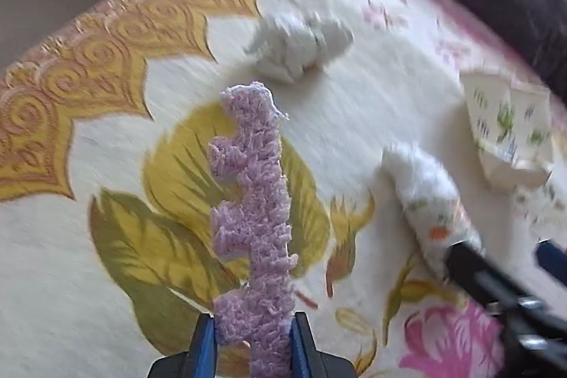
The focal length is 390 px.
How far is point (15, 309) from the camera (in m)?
0.15
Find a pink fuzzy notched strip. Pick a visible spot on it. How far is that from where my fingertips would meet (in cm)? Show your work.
Where the fingertips would meet: pixel (251, 333), depth ~ 13.1 cm
Pink fuzzy notched strip: pixel (254, 256), depth ~ 12.5 cm
Ahead = object depth - fingertip depth = 12.5 - 13.1 = -0.6 cm
Right of the fingertips ~ 0.1 cm
Down from the fingertips ~ -2.7 cm
Straight-line distance = sqrt(ahead**2 + right**2 + down**2) = sqrt((-0.6)**2 + 0.1**2 + (-2.7)**2) = 2.8 cm
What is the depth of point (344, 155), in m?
0.22
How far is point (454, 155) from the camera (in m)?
0.24
